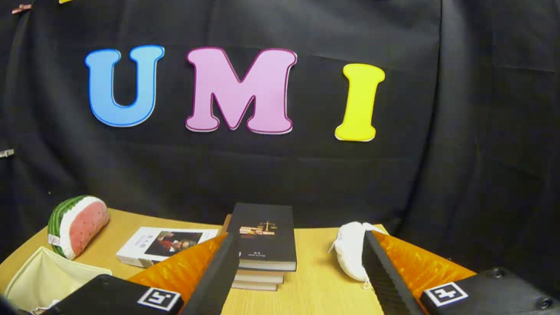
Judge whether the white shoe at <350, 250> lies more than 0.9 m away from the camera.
No.
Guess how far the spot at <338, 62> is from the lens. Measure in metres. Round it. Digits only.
0.86
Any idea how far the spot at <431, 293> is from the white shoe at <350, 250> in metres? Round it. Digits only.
0.52
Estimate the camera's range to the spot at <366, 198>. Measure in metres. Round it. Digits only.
1.03
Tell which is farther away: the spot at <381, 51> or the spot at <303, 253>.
spot at <381, 51>
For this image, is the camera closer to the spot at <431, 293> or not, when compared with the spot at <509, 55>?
Yes.
